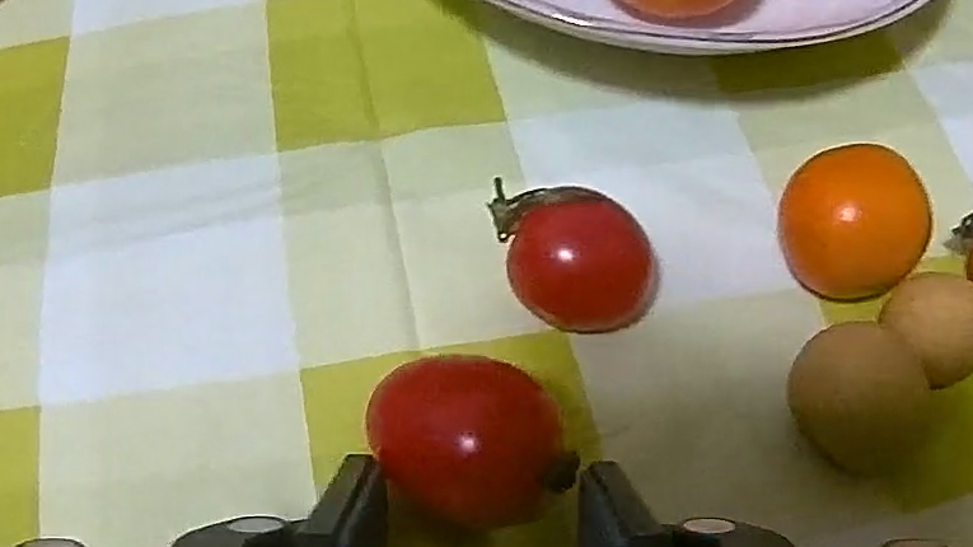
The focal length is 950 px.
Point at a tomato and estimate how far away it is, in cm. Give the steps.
Position in the image: (579, 262)
Edges: (507, 254), (656, 266)
Size in the image = sqrt((656 - 507)^2 + (266 - 254)^2) = 149 px
True size: about 3.0 cm
Distance = focal length * true size / size in the image = 950 * 3.0 / 149 = 19.1 cm
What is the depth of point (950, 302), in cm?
18.0
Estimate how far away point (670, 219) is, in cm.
21.4
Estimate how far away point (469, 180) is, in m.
0.219
